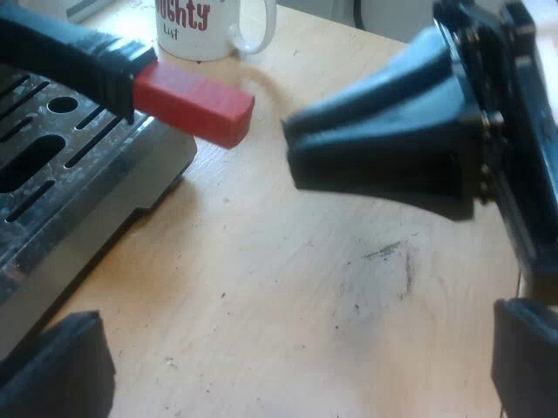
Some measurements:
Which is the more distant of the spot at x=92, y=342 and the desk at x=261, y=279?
That's the desk at x=261, y=279.
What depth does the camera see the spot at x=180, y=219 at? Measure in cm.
I'd say 36.9 cm.
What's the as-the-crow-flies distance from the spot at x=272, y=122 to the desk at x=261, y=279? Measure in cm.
Roughly 17.2 cm in a straight line.
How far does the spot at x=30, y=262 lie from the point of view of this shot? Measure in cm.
Roughly 26.9 cm.
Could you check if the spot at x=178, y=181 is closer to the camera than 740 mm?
yes
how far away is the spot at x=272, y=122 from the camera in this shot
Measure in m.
The depth is 0.460 m.
